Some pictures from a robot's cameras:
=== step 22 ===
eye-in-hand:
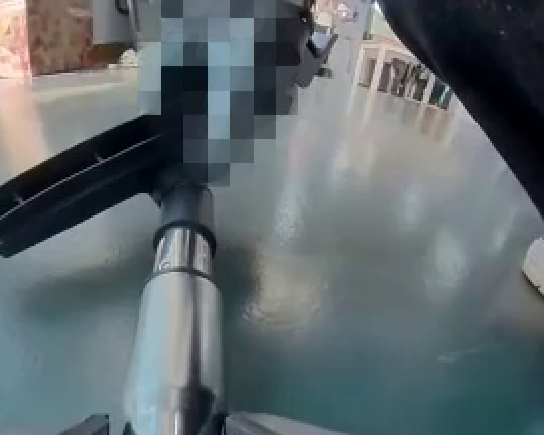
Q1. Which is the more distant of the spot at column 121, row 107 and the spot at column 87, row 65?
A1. The spot at column 87, row 65.

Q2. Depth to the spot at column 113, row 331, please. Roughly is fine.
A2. 15 cm.

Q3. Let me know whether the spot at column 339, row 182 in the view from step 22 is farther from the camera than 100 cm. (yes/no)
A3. No.

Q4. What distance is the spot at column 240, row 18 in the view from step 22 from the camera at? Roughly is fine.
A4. 19 cm.

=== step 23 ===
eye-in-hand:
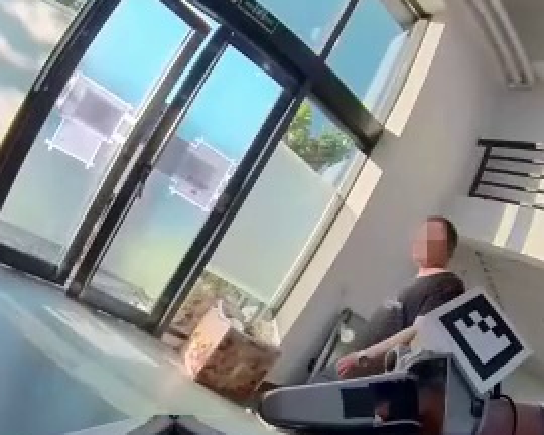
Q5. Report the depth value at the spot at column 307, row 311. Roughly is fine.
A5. 256 cm.

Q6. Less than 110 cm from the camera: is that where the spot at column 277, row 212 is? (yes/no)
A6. No.

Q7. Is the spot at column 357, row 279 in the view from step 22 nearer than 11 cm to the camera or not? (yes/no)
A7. No.

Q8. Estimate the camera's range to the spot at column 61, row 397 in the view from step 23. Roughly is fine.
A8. 94 cm.

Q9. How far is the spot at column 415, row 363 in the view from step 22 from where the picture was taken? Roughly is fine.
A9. 20 cm.

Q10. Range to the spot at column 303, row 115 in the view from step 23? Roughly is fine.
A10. 262 cm.

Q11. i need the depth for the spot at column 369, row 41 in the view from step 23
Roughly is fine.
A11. 284 cm.

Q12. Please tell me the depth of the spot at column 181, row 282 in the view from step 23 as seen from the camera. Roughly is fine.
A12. 226 cm.

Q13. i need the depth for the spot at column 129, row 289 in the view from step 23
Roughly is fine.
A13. 210 cm.

